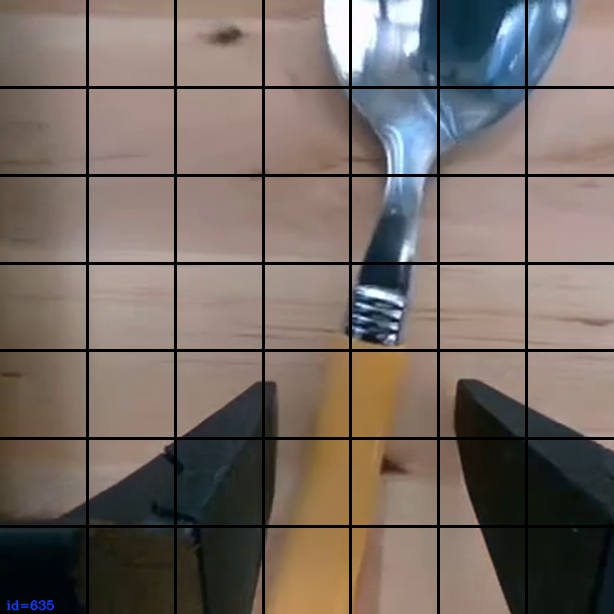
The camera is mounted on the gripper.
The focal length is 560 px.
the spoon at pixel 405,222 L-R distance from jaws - 0.005 m right
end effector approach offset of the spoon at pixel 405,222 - 0.007 m
